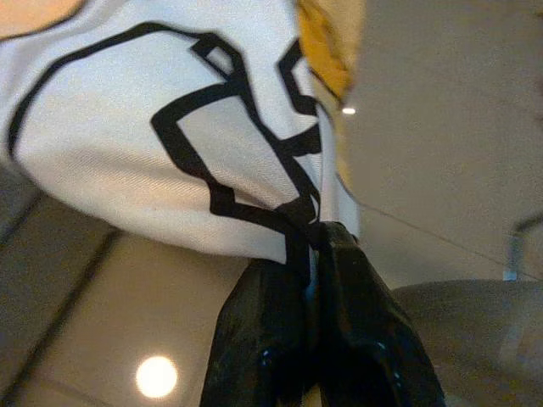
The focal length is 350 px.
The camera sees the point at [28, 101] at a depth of 97 mm.
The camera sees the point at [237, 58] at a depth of 106 mm.
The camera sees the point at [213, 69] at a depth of 100 mm.
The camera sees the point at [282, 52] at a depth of 111 mm.
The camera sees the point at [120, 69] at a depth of 95 mm.
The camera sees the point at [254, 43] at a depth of 111 mm.
